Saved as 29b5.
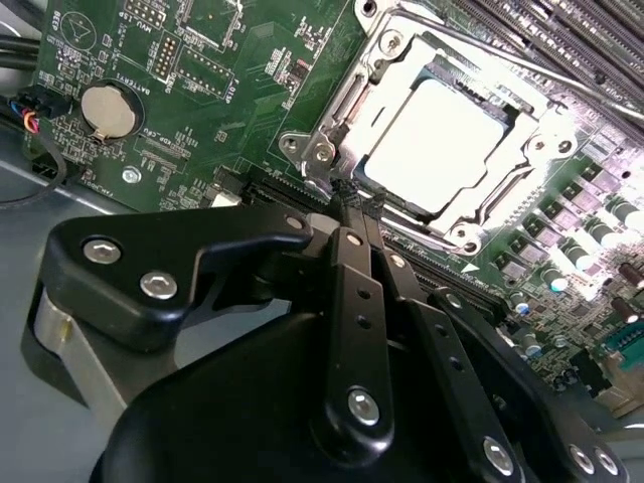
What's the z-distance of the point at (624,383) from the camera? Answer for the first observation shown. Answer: 205 millimeters
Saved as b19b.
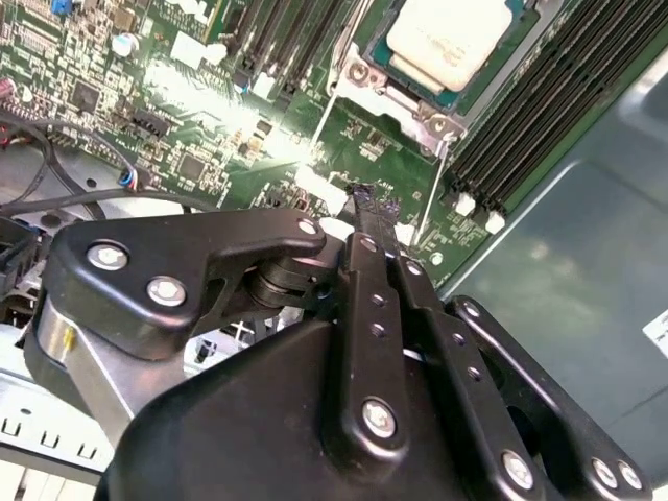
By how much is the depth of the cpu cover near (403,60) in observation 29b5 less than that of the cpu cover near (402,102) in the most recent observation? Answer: 56 millimeters
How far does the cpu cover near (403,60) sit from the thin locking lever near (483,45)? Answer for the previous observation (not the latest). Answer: 29 millimeters
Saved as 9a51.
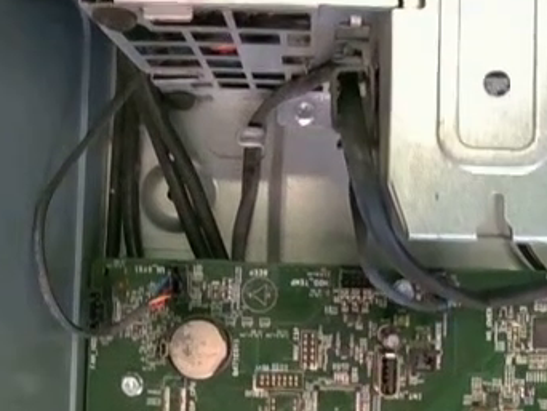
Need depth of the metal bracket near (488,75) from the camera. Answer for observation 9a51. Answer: 144 millimeters
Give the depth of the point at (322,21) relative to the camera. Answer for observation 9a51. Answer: 159 millimeters
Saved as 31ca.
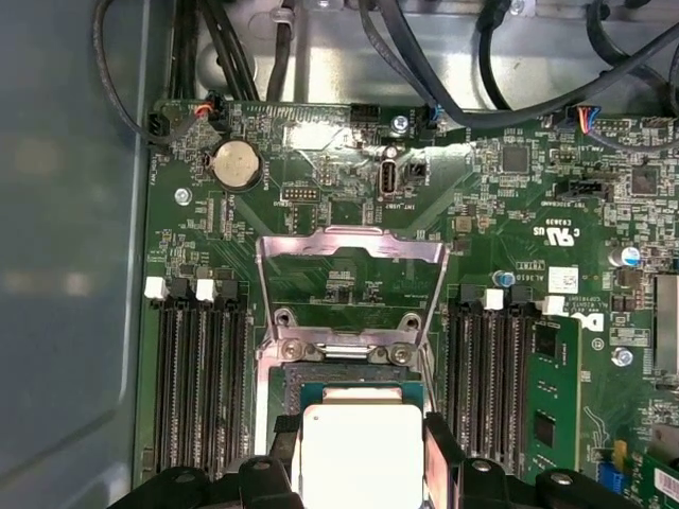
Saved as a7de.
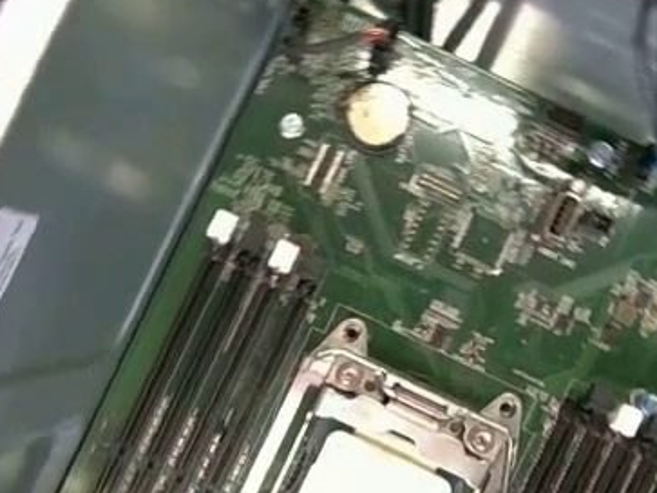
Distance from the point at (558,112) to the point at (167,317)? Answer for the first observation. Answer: 150 millimeters
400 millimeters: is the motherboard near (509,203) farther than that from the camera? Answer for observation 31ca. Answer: nope
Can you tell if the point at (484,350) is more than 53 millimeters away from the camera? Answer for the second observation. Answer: yep
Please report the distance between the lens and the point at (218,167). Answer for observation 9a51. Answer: 245 millimeters
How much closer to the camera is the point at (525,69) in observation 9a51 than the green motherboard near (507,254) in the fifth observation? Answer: 92 millimeters
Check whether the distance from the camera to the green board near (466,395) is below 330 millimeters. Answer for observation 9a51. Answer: yep
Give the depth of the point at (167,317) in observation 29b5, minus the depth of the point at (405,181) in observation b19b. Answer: -154 millimeters
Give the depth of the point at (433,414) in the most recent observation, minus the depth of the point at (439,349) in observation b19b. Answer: 134 millimeters
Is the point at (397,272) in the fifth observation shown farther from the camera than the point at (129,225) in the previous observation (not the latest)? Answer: yep
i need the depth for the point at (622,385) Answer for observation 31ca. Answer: 182 millimeters
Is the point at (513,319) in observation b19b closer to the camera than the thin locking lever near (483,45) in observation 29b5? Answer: nope
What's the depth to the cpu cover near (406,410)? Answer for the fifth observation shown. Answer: 223 millimeters
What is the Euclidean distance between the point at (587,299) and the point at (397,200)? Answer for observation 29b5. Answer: 116 millimeters
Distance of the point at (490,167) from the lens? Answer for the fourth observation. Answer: 186 millimeters
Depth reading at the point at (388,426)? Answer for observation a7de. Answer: 221 millimeters
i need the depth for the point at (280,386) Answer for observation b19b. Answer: 68 millimeters
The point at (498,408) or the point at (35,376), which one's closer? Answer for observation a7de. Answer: the point at (35,376)
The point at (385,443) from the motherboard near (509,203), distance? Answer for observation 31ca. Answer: 114 millimeters
